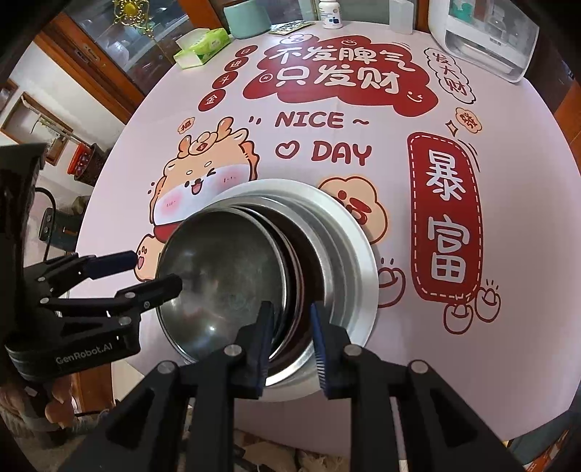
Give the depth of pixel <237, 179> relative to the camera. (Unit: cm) 26.2 cm
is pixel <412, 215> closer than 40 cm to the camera yes
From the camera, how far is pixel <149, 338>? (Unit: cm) 24.1 cm
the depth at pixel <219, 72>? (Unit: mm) 354 mm
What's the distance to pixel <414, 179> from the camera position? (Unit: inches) 8.5 in
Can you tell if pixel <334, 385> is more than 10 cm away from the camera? no
